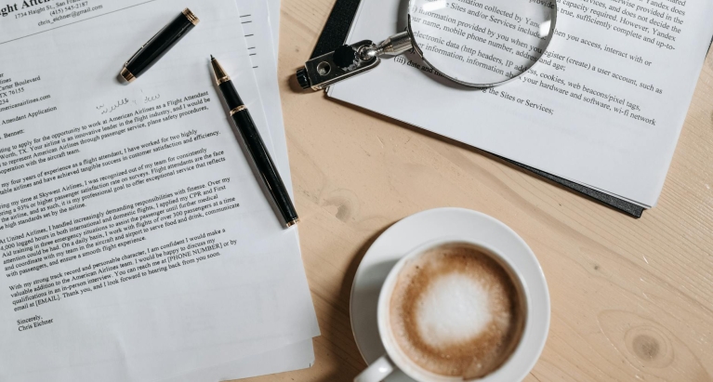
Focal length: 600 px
Q1. camera to the black fountain pen @ column 255, row 145 distance pls
A1. 0.405 metres

Q2. How long would a straight line from the black fountain pen @ column 255, row 145 to the spot at column 393, row 71 be?
A2. 0.106 metres

Q3. If I'm looking through this camera, how far away is the spot at column 70, row 196?
A3. 0.418 metres

Q4. i need the depth for the spot at column 33, row 220
A4. 0.420 metres

Q5. Estimate how far from the lens the spot at column 191, row 70 is.
A5. 0.415 metres

Q6. Give the depth of the spot at column 393, row 71 relative to the camera.
A6. 0.410 metres

Q7. If you stretched a string from the spot at column 191, row 70 straight to the spot at column 33, row 220, how long would it be?
A7. 0.151 metres

